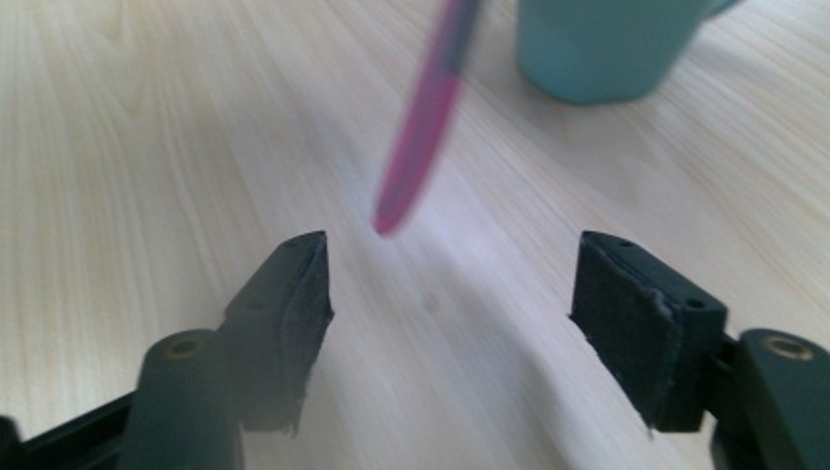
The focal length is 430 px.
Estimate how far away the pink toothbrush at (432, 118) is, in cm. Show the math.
Real size ≈ 1.9 cm
Edge pixels: (409, 110), (446, 123)
Apparent size = √((446 − 409)² + (123 − 110)²) = 39 px
Distance from the camera = focal length × real size ÷ apparent size = 430 × 1.9 ÷ 39 = 20.9 cm
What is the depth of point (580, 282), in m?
0.104
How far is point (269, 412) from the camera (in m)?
0.071
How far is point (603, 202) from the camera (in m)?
0.164
